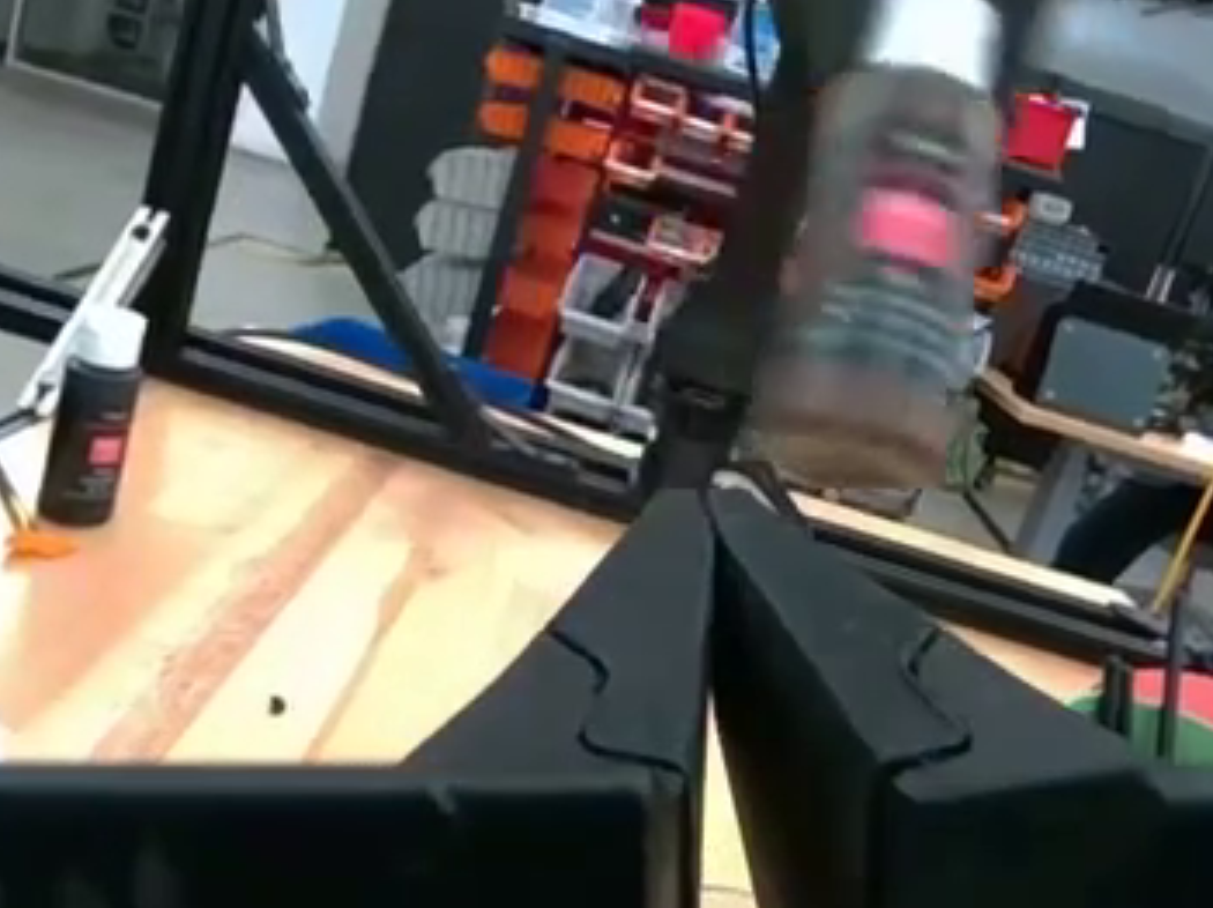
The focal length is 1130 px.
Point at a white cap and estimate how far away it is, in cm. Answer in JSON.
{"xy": [937, 25], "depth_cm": 20.8}
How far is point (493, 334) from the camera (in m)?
2.65
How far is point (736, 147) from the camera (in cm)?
214.8
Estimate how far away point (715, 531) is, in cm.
9.4
